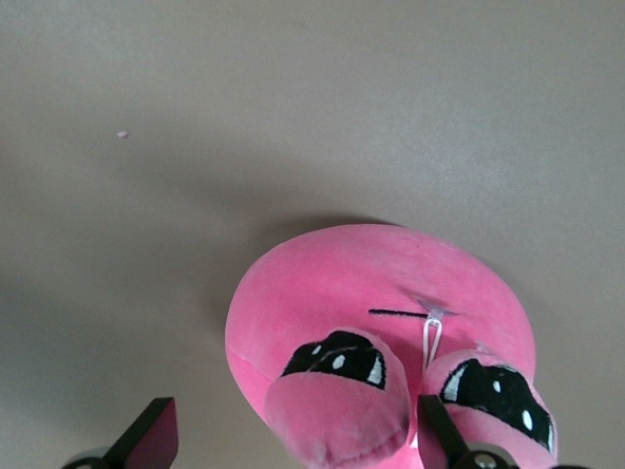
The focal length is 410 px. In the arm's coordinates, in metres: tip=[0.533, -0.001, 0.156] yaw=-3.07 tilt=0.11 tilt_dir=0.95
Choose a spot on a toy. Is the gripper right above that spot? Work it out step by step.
Toy: pixel (356, 319)
Spot straight below the gripper: (297, 403)
Error right in the image ~ 0.024 m
Error up in the image ~ 0.026 m
Image right, in the arm's axes = (cos(yaw), sin(yaw)) = (cos(-3.07), sin(-3.07)) = (-0.997, -0.072)
Image up, in the arm's axes = (-sin(yaw), cos(yaw)) = (0.072, -0.997)
Move = error right * image right + error up * image up = 0.024 * (-0.997, -0.072) + 0.026 * (0.072, -0.997) = (-0.022, -0.028) m
Goal = tip + move = (0.533, -0.001) + (-0.022, -0.028) = (0.511, -0.029) m
Length of the move = sqrt((-0.022)**2 + (-0.028)**2) = 0.036 m
Lined up (within 0.02 m)? 0.036 >= 0.02, so no
